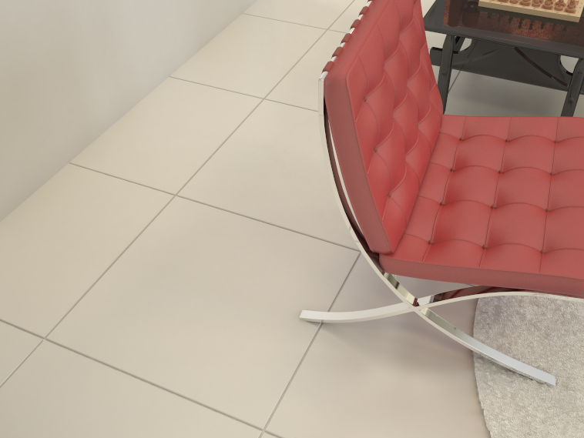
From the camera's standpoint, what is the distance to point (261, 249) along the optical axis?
2.20m

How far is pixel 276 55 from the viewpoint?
3.16 metres

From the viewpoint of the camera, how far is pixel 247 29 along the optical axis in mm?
3366

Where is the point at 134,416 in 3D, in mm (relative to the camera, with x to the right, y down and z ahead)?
(-403, 506, 1750)

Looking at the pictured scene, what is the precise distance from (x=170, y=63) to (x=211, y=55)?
0.78 ft

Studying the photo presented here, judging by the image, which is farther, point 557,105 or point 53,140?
point 557,105

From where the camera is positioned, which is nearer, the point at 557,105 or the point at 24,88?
the point at 24,88

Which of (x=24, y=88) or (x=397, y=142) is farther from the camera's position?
(x=24, y=88)

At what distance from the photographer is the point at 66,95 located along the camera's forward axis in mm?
2448

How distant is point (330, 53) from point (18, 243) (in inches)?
65.5

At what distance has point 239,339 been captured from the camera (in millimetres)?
1932

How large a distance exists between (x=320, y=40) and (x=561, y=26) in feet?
3.91

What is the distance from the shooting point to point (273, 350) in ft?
6.24

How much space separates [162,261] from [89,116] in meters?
0.78

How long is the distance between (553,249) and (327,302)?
0.67 meters

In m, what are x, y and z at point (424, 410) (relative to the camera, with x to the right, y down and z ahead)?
(0.34, 0.49, 1.75)

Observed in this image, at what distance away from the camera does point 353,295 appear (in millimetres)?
2047

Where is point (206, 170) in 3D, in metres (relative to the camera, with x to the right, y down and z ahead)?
(-0.32, -0.18, 2.52)

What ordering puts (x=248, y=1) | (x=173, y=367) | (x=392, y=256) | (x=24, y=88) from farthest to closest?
(x=248, y=1)
(x=24, y=88)
(x=173, y=367)
(x=392, y=256)

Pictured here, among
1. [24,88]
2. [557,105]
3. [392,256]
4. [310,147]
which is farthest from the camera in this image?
[557,105]

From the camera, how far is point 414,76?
1.88 meters

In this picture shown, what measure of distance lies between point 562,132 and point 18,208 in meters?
1.80

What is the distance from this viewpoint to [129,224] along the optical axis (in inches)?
90.5
